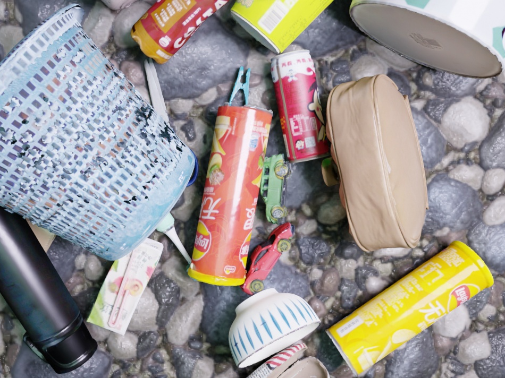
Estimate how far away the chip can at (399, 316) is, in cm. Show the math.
Opposite edges: (339, 353), (480, 257)
True span across the line of sight ≈ 22.2 cm
Apparent span = √((480 − 339)² + (353 − 257)²) = 171 px
Focal length ≈ 490 px
Depth = focal length × true span / apparent span = 490 × 22.2 / 171 = 63.6 cm
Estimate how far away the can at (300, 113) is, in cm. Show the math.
Opposite edges: (289, 52), (310, 160)
True span across the line of sight ≈ 13.9 cm
Apparent span = √((310 − 289)² + (160 − 52)²) = 110 px
Depth = focal length × true span / apparent span = 490 × 13.9 / 110 = 61.9 cm
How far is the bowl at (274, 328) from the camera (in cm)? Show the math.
Opposite edges: (231, 353), (312, 308)
True span across the line of sight ≈ 11.7 cm
Apparent span = √((312 − 231)² + (353 − 308)²) = 93 px
Depth = focal length × true span / apparent span = 490 × 11.7 / 93 = 61.6 cm
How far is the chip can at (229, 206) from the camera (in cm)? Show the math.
Opposite edges: (246, 105), (215, 285)
True span across the line of sight ≈ 22.6 cm
Apparent span = √((246 − 215)² + (285 − 105)²) = 183 px
Depth = focal length × true span / apparent span = 490 × 22.6 / 183 = 60.5 cm
